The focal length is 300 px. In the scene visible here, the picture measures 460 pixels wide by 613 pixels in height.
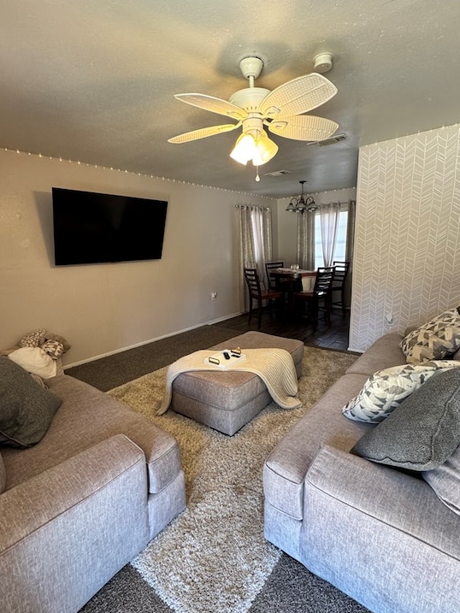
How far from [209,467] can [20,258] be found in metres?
2.89

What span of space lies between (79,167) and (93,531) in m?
3.68

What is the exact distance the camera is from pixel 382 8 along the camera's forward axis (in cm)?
135

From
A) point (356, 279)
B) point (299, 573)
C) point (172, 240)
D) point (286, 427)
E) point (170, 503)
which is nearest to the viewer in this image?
point (299, 573)

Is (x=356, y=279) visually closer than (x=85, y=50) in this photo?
No

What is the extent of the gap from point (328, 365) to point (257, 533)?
84.4 inches

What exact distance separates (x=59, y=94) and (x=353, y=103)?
2.07 metres

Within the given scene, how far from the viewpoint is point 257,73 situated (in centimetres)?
175

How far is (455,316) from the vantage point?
2.08 metres

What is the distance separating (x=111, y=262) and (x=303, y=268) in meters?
4.19

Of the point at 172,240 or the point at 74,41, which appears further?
the point at 172,240

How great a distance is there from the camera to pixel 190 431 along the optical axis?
2198 millimetres

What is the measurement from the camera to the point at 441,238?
3.01m

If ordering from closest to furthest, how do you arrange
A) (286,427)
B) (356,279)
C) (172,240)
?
(286,427)
(356,279)
(172,240)

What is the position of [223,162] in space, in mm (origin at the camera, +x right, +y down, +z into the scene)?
(-67, -1725, 3642)

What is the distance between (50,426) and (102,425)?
269 millimetres

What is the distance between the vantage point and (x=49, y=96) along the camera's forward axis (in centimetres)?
206

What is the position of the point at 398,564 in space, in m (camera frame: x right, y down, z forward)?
(0.52, 0.79, 0.85)

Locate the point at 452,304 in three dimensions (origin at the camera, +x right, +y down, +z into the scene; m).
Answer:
(2.35, -0.01, 3.01)

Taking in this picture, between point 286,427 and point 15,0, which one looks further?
point 286,427

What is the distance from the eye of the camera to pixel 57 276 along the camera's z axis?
3.47 meters

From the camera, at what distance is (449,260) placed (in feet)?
9.82

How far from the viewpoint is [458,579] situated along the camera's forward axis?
0.76m
